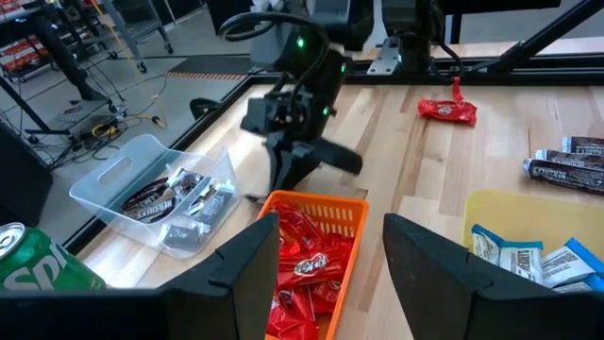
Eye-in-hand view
Input: To keep the part of the yellow bin @ (525, 217) in the shot while discarding one half, right or left, which half goes?
Output: Left.
Input: Which way, left or right, would the dark brown candy bar @ (581, 178) travel in the picture if someone kicked it straight at the piled red candy @ (315, 250)?
Output: Left.
Input: If I put my fingers on the left side of the piled red candy @ (315, 250), from the camera's view, are they between the piled red candy @ (315, 250) and the dark brown candy bar @ (581, 178)?
Output: No.
Input: Where would the yellow bin @ (525, 217) land, top or bottom, once the image is given a quarter-turn counterclockwise?
Output: Top.
